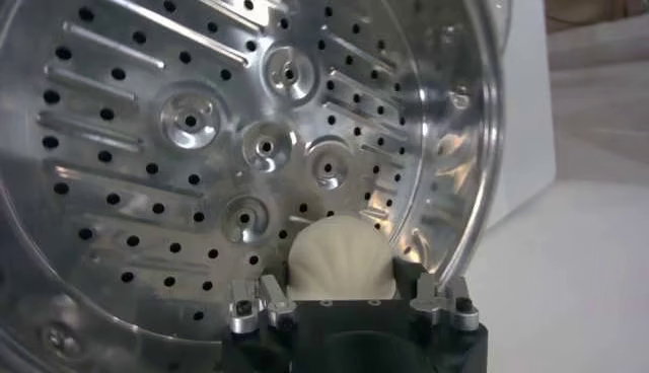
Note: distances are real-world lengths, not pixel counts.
A straight line from point x=339, y=99 to point x=39, y=258 would be 20.8 centimeters long.
Looking at point x=339, y=99 and point x=607, y=148, what sits nearer the lens is point x=339, y=99.
Of the two, point x=39, y=258 and point x=604, y=179, the farther is point x=604, y=179.
The distance between the lens and point x=450, y=187 is 26.0 centimeters.
Point x=98, y=141 has a depth from the camera of 18.3 centimeters.
From the lens, point x=170, y=178 is about 20.5 centimeters away.
